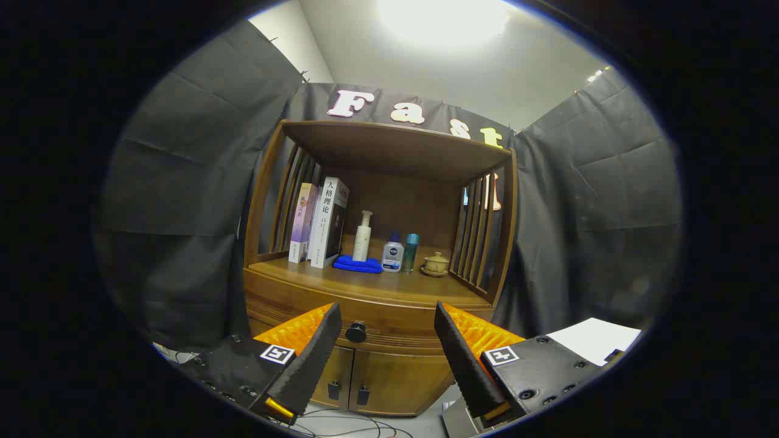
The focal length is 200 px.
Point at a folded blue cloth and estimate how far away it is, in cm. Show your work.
Location: (358, 264)
Endpoints: (335, 261), (382, 267)
Apparent size = sqrt((382 - 335)**2 + (267 - 261)**2) = 47 px
Real size ~ 13.2 cm
Depth = focal length * real size / apparent size = 200 * 13.2 / 47 = 56.2 cm
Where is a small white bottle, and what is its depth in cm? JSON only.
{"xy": [392, 253], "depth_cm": 59.1}
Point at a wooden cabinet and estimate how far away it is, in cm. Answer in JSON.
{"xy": [377, 316], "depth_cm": 32.8}
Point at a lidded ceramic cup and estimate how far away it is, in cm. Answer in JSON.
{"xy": [436, 264], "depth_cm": 60.4}
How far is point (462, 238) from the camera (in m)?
0.621
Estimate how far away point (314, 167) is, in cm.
61.7
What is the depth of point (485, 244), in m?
0.460
